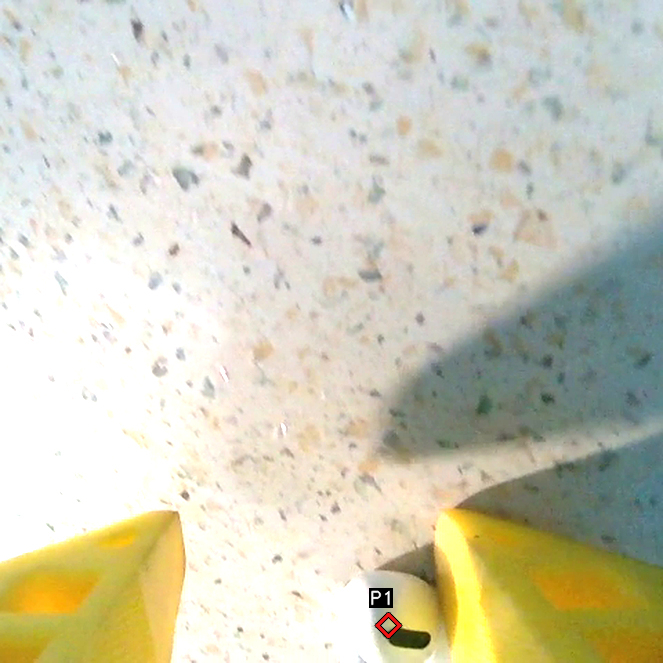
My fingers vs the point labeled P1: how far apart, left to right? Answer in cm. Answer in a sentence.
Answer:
Seen from the wrist camera, the point labeled P1 is offset from the fingertips by 1.4 cm to the right.
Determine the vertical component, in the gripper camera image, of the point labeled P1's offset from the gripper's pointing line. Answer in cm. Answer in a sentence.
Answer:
The gripper-frame vertical offset from the gripper line to the point labeled P1 comes out to 1.2 cm down.
